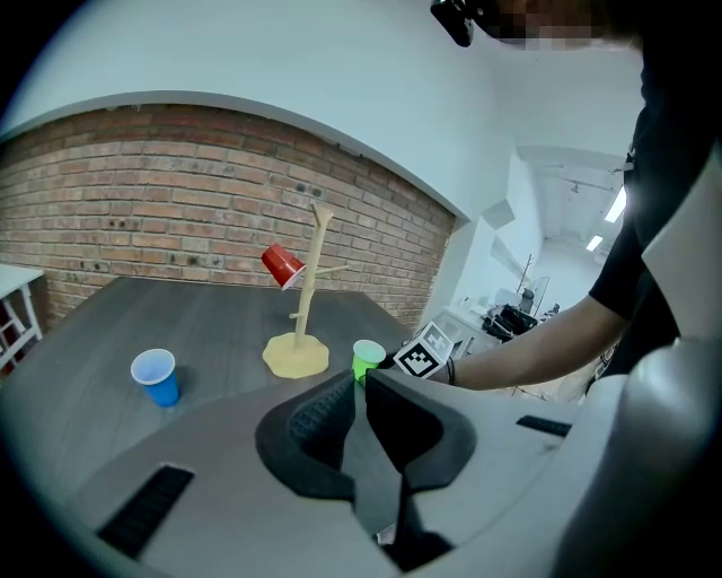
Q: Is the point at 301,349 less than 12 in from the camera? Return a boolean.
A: false
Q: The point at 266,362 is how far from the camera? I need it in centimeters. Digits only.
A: 33.5
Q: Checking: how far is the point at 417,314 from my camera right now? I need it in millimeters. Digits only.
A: 1416
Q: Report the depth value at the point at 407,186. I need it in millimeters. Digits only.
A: 905
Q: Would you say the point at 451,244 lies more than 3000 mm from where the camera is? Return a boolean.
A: false
